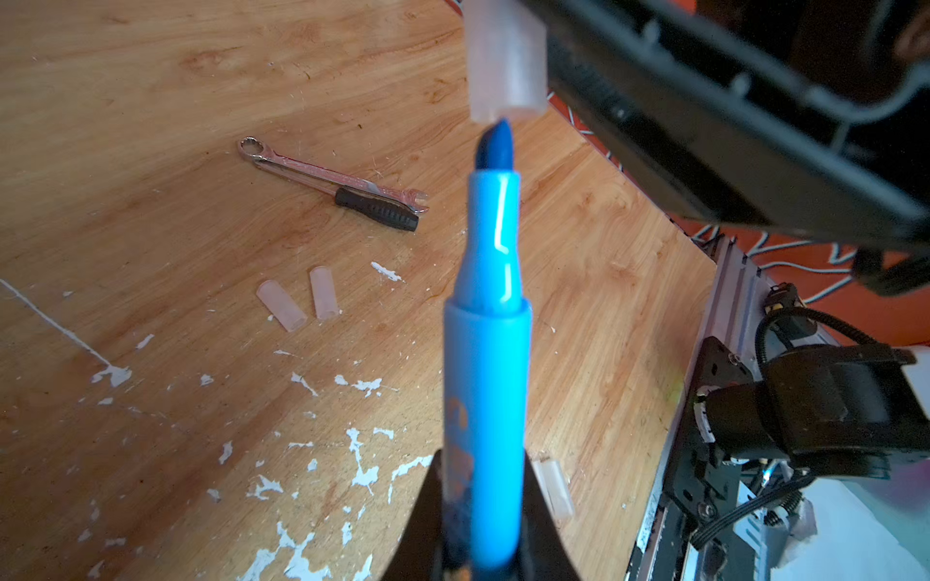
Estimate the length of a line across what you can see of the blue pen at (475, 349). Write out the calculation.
Actual span ≈ 1.5 cm
Edges: (444, 349), (529, 350)
Apparent span = sqrt((529 - 444)^2 + (350 - 349)^2) = 85 px
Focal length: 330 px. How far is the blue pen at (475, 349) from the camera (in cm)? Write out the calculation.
Depth = focal length * actual span / apparent span = 330 * 1.5 / 85 = 5.8 cm
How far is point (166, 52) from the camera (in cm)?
29.7
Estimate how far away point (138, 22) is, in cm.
29.9
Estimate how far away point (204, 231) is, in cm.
24.5
